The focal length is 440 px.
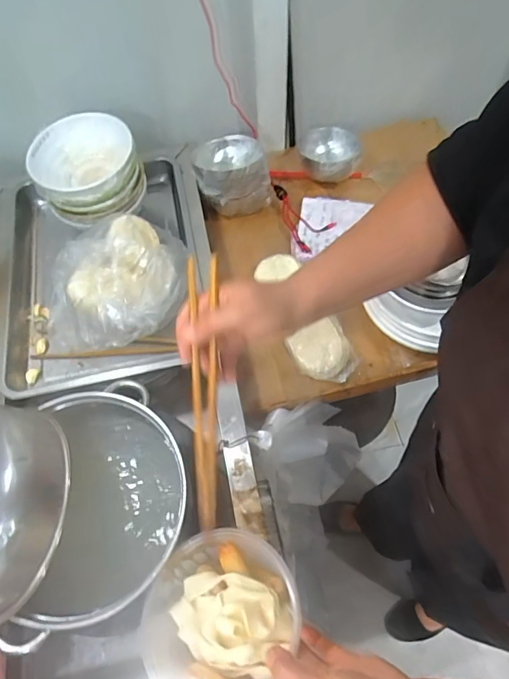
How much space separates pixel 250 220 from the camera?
3.180ft

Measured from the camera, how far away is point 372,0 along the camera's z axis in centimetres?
99.4

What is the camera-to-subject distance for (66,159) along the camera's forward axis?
0.86 meters

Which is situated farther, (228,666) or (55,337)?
(55,337)

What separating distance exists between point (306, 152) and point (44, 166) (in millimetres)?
529

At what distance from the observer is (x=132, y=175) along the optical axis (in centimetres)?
81.6

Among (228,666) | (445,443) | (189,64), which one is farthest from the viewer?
(189,64)

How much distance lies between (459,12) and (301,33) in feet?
1.70

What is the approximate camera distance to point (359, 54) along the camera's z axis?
1037mm

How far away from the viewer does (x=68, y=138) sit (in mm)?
842

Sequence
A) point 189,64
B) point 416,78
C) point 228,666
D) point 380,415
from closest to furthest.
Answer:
point 228,666, point 189,64, point 416,78, point 380,415

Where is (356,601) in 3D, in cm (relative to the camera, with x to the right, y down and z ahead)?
(30.3, 78.2, 127.8)

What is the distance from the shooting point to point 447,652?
118.7 centimetres

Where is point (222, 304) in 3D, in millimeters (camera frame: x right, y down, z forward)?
(-31, -33, 431)

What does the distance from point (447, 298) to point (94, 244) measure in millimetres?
552

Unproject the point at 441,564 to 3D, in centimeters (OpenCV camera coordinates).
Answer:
(21.0, 25.3, 48.3)

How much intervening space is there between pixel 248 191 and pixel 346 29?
430 millimetres

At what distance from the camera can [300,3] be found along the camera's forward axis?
837 mm

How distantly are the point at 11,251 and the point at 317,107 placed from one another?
29.04 inches

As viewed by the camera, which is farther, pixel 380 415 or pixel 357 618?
pixel 380 415

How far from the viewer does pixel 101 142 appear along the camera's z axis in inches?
33.93

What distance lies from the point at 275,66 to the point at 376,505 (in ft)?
3.68

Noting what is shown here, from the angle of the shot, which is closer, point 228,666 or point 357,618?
point 228,666
